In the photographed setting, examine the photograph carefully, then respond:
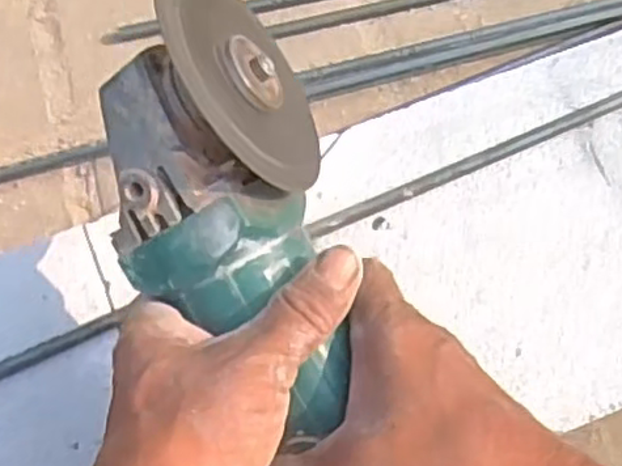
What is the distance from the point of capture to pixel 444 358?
11.78 inches

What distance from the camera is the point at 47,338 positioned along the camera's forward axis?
45.0 cm

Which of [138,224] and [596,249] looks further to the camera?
[596,249]

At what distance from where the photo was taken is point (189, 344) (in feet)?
0.995

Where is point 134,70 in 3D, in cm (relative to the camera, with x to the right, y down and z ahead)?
(-6.3, -5.9, 30.9)

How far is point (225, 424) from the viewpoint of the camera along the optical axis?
0.266 metres

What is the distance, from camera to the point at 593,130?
46.2 centimetres

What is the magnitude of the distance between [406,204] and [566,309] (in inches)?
4.26

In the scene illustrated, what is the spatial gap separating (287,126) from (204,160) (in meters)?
0.041

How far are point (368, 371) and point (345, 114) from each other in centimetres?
27.6

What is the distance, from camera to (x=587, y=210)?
453 millimetres

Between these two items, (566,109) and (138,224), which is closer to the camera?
(138,224)

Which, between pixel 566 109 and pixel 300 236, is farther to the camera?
pixel 566 109

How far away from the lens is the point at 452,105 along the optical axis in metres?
0.469

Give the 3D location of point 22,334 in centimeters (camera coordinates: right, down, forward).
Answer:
(-15.4, 5.6, 45.1)

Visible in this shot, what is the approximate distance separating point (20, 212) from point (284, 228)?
280 millimetres

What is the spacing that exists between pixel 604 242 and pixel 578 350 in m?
0.063

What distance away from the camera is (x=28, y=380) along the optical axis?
447 millimetres

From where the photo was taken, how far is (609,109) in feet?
1.518

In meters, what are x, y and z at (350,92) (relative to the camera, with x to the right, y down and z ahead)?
(0.028, -0.093, 0.549)

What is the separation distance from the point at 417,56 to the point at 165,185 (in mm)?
285
